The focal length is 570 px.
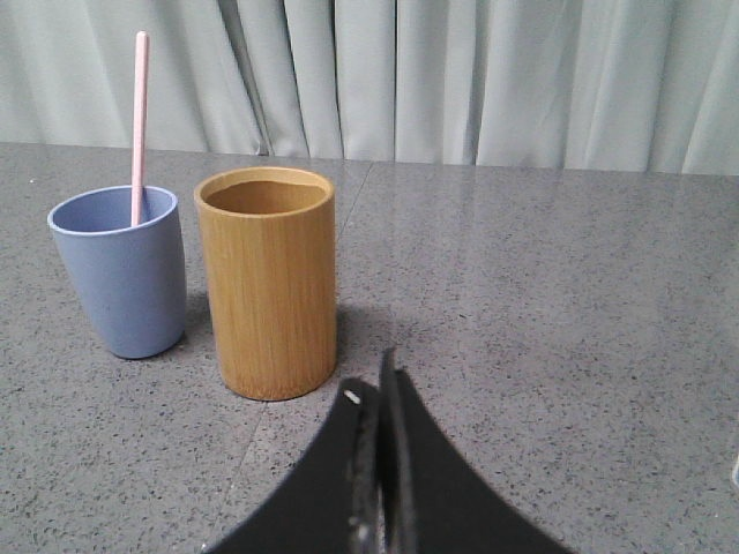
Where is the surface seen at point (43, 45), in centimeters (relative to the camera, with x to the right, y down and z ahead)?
(-44.0, -29.8, 78.3)

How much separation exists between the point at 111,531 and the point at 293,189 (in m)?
0.217

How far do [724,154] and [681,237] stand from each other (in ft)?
0.713

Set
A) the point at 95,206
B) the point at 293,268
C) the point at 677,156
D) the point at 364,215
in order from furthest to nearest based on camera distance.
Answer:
the point at 677,156 > the point at 364,215 > the point at 95,206 > the point at 293,268

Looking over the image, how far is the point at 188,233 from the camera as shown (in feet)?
1.909

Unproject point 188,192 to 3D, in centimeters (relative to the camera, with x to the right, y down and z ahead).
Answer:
(-21.1, -8.5, 68.0)

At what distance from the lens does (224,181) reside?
1.187 feet

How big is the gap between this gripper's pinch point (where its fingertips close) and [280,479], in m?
0.221

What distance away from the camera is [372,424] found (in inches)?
3.67

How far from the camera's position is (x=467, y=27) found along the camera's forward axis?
690 millimetres

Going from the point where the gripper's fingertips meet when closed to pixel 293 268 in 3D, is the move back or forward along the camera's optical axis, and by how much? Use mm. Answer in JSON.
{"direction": "forward", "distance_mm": 210}

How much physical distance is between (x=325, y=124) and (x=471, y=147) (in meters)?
0.199

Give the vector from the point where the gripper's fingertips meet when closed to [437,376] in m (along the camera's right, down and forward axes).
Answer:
(0.046, 0.045, 0.270)

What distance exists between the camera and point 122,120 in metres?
0.810

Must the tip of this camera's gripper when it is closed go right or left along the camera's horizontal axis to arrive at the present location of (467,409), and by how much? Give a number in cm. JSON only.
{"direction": "right", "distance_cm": 6.1}

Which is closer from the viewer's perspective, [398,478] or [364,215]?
[398,478]

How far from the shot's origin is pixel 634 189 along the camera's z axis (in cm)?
67.9

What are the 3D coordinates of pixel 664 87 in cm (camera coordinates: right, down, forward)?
(35.8, -21.2, 68.8)

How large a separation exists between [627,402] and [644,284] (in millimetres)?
162

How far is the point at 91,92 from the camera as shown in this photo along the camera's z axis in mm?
801

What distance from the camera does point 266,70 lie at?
735 millimetres

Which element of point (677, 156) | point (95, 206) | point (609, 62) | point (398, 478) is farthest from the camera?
point (677, 156)

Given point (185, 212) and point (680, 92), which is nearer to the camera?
point (185, 212)

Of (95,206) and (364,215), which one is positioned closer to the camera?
(95,206)

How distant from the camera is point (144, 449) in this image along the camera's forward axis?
1.092ft

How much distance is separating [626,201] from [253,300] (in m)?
0.489

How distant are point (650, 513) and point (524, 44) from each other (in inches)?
21.68
